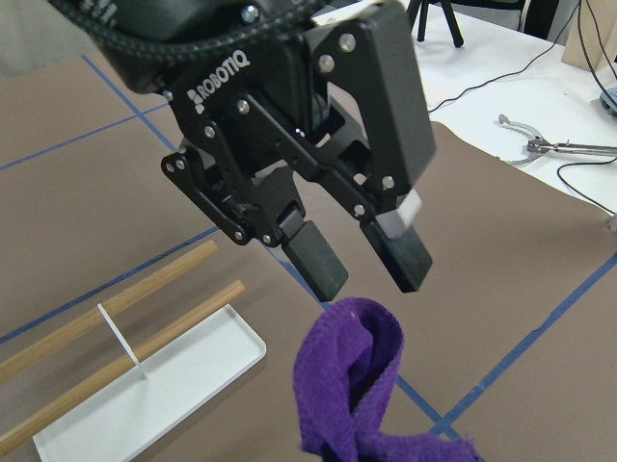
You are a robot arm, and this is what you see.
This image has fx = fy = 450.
(1) how far between the spot at <584, 385> and the spot at <378, 112>
Answer in inches. Tell me briefly.
Solution: About 17.9 in, straight-line.
(2) Verify: the spot at <366, 75> has smaller depth from the camera than the spot at <80, 150>.
Solution: yes
(3) I want the one farther from the camera, the spot at <474, 238> or the spot at <584, 385>. Answer in a sentence.
Solution: The spot at <474, 238> is farther.
(4) In terms of distance from the camera, does the spot at <378, 112> exceed the spot at <326, 320>?
Solution: no
(5) Depth estimate for the spot at <69, 383>, please. Answer in inches. Tell me briefly.
Solution: 20.0 in from the camera.
(6) For the log: distance between the spot at <69, 383> and the spot at <80, 150> in inches? Tell me briefly.
Solution: Around 19.6 in.
